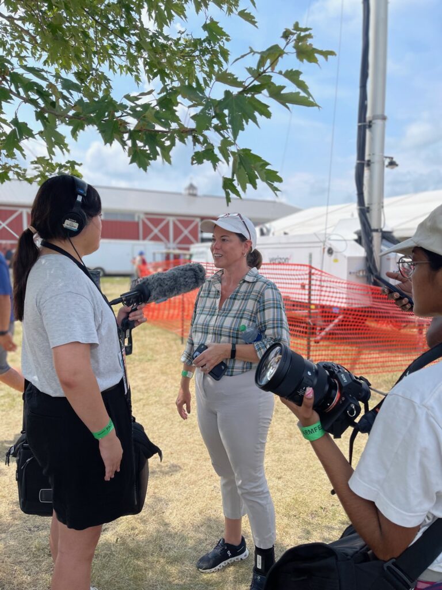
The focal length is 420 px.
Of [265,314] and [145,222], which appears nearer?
[265,314]

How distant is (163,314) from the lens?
1228 centimetres

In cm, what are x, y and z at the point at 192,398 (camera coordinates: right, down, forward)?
(-41, 149, 614)

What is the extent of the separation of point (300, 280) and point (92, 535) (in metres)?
7.41

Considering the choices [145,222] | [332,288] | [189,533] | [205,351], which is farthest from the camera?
[145,222]

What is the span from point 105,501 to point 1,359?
2.46 m

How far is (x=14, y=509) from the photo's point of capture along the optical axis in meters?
3.30

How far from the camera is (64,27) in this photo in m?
2.44

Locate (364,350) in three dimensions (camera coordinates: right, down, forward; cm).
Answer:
(258, 99, 766)

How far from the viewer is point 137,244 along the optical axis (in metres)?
32.2

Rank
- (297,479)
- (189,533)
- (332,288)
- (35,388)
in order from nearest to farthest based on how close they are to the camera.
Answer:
(35,388) → (189,533) → (297,479) → (332,288)

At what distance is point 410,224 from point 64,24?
861cm

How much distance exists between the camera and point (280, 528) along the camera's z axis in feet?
10.3

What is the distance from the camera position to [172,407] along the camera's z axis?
18.7ft

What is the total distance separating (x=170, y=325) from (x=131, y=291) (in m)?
9.30

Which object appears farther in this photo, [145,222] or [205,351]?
[145,222]

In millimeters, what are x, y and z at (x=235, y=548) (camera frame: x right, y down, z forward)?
(96, 1653, 2768)

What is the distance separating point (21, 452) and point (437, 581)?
1866mm

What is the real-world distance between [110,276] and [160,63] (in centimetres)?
3083

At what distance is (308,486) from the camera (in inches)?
148

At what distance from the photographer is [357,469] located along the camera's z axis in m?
1.18

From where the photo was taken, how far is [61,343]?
5.18 feet
